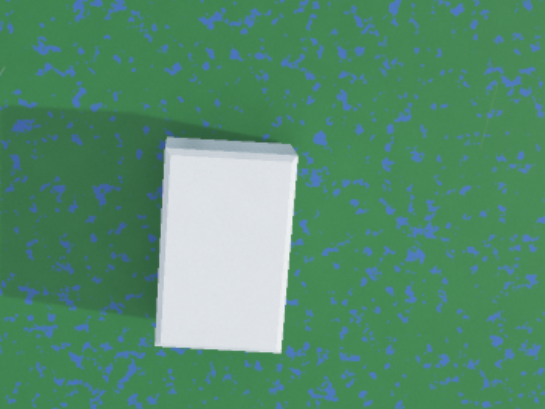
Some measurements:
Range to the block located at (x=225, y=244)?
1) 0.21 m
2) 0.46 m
1
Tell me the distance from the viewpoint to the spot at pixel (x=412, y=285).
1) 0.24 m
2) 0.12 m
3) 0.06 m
1
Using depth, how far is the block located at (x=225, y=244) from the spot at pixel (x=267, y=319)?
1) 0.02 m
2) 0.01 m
1
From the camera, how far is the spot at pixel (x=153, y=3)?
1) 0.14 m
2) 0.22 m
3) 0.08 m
2
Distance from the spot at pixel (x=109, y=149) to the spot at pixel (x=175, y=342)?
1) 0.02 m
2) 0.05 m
2
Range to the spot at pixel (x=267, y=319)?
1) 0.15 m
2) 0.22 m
2
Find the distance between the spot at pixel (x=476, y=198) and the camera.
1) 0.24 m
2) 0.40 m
1
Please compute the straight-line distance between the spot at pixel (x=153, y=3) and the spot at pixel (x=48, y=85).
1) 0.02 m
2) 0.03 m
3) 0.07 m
2
